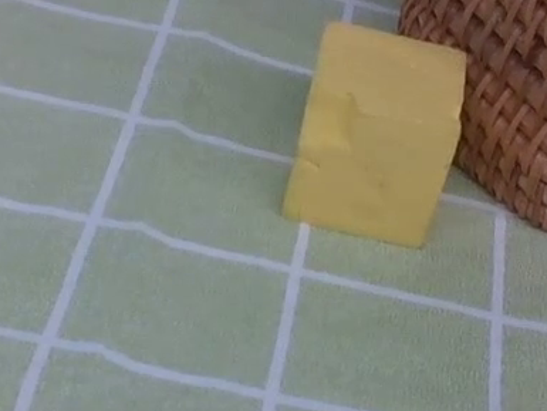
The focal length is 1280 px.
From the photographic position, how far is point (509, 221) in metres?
0.325

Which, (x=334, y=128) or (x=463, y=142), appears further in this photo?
(x=463, y=142)

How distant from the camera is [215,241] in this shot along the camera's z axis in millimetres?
302

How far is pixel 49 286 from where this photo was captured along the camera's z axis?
0.930 feet

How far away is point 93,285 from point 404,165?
0.076m

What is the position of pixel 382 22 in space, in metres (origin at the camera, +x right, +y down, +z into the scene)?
(0.032, -0.053, 0.381)

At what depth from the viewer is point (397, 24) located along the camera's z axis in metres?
0.380

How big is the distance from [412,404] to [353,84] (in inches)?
2.85

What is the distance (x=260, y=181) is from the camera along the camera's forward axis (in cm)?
32.2

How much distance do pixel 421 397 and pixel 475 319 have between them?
0.099ft

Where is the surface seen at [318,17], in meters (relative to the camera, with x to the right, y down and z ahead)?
(0.013, -0.054, 0.380)

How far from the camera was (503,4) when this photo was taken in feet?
1.012

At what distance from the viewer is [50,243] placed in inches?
11.56

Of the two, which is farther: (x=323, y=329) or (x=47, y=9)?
(x=47, y=9)

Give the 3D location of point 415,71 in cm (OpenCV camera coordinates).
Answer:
(3.2, -3.0, 29.4)

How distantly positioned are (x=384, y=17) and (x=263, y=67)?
0.154 ft

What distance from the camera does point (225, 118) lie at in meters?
0.338

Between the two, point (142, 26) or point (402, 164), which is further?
point (142, 26)

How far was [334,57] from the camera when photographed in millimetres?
293

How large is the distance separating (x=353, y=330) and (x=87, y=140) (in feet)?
0.281

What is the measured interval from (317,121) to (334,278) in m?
0.037
